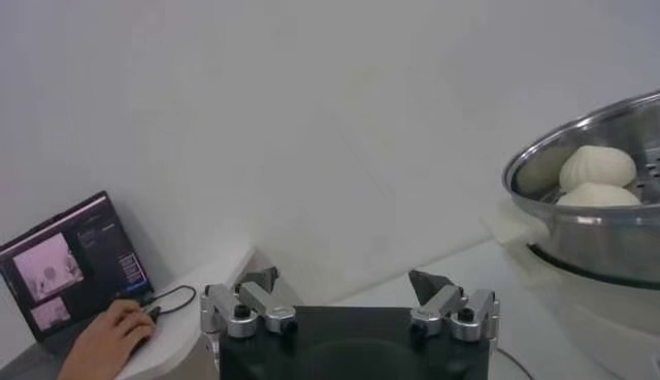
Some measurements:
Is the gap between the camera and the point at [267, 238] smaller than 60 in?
Yes
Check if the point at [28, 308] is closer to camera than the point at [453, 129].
No
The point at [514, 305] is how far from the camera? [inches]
20.6 in
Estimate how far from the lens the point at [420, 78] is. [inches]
25.5 in
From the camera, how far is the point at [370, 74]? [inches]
25.7 in
